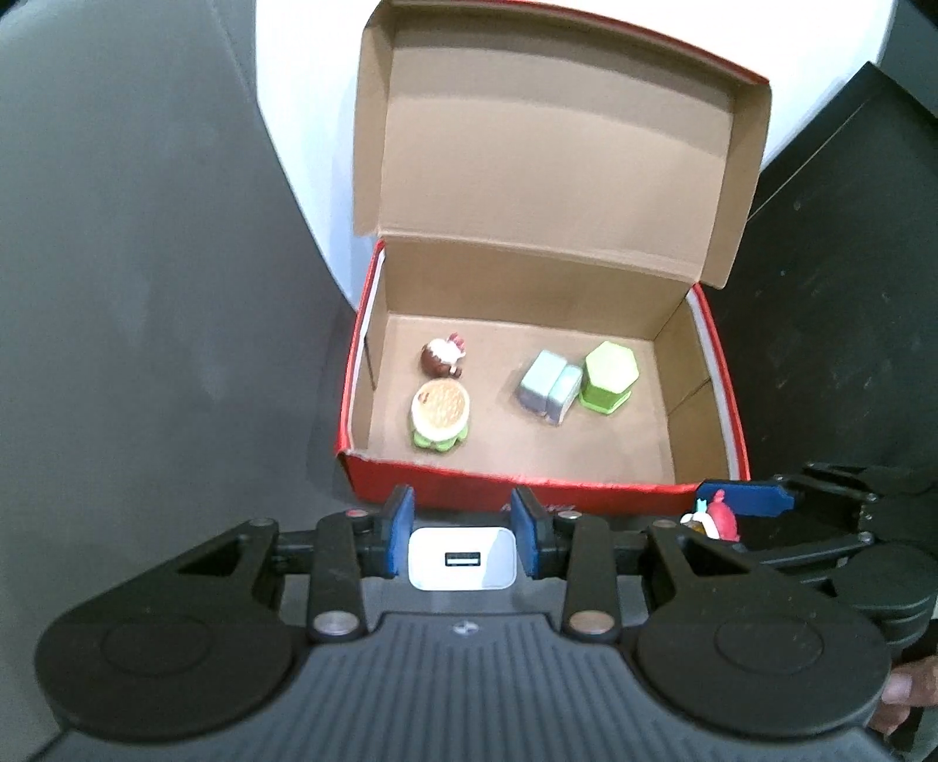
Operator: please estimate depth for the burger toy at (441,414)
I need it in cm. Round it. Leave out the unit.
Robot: 38
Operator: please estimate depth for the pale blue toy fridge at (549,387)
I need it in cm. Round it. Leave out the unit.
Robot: 39
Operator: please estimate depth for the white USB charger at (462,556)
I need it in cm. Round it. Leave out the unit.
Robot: 14
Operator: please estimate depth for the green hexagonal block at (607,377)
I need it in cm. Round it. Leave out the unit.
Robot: 39
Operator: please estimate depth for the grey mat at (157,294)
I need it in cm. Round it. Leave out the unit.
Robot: 19
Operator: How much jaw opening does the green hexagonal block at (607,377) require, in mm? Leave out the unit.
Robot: 51
